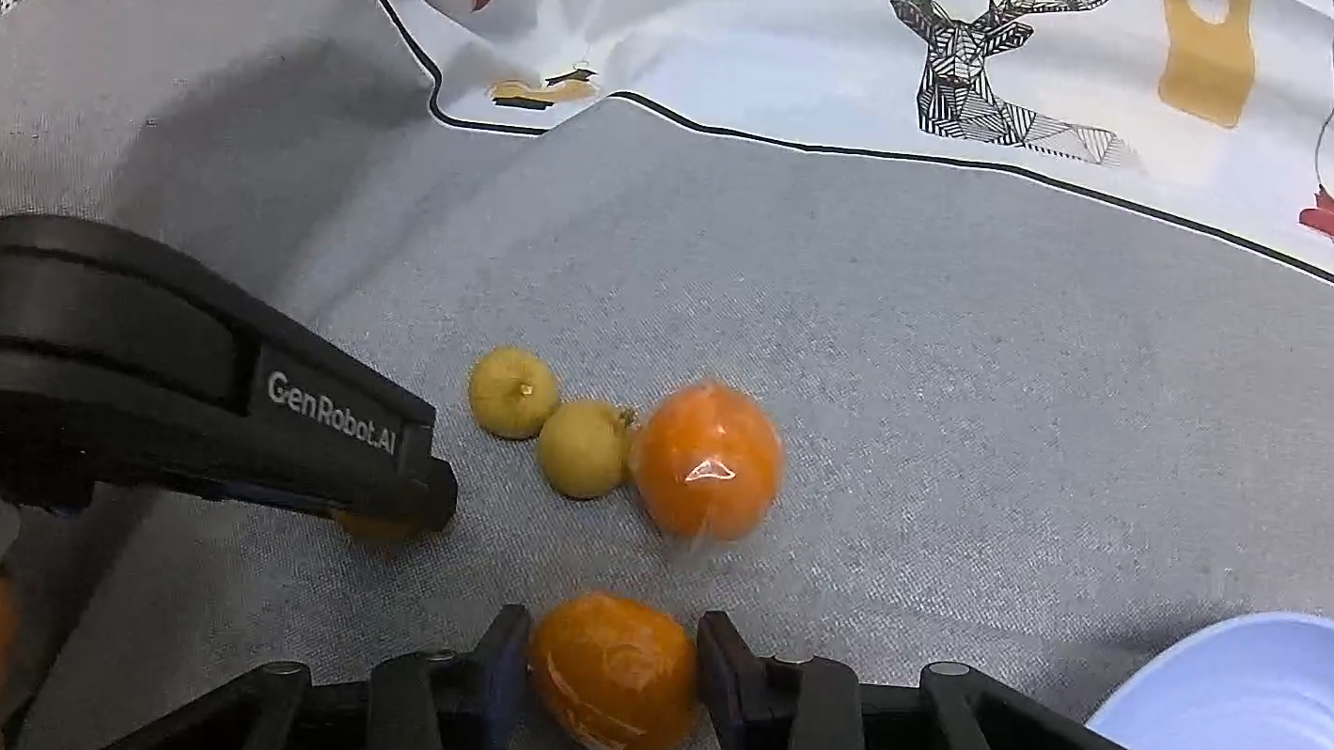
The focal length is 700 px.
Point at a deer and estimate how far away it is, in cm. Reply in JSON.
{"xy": [960, 104], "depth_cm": 30.1}
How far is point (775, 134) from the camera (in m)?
0.291
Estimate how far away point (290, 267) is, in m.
0.275
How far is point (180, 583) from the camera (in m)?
0.194
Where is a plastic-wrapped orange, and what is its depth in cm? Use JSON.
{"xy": [709, 456], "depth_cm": 16.6}
